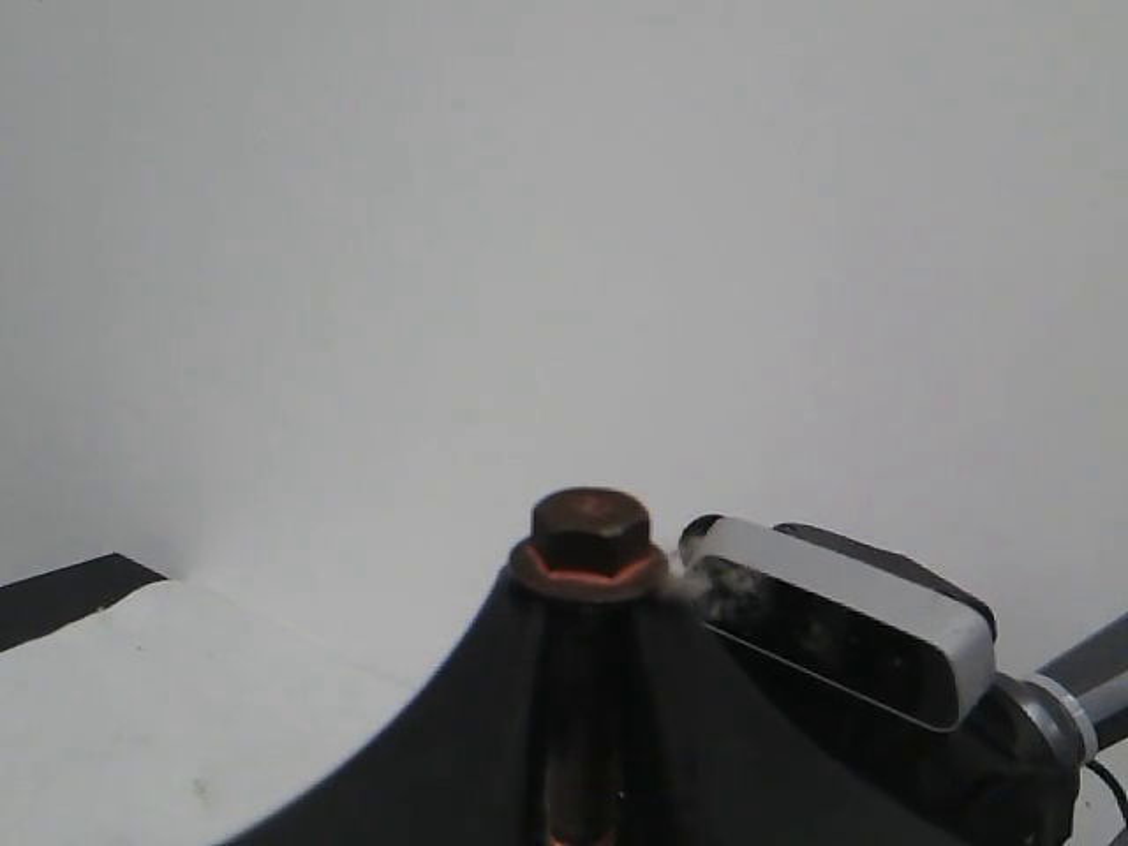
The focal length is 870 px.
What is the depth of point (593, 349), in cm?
68.4
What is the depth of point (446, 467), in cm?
74.3
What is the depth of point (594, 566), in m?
0.106
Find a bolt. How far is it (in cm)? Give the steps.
Location: (589, 529)
Edge pixels: (533, 532), (649, 532)
Size in the image = 649 - 533 = 116 px
Actual size ≈ 1.5 cm
Distance from the camera = focal length * actual size / size in the image = 870 * 1.5 / 116 = 11.2 cm
